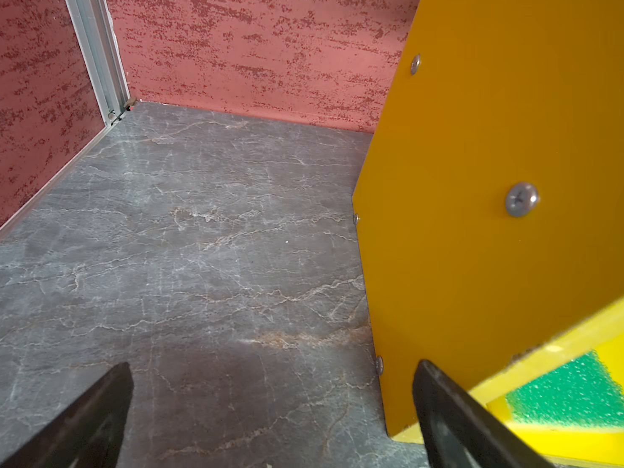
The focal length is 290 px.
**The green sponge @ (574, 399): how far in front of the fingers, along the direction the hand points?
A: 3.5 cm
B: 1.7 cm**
A

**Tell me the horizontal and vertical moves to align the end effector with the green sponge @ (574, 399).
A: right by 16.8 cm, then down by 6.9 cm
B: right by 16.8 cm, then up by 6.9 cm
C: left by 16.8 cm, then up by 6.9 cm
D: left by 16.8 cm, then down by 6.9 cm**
A

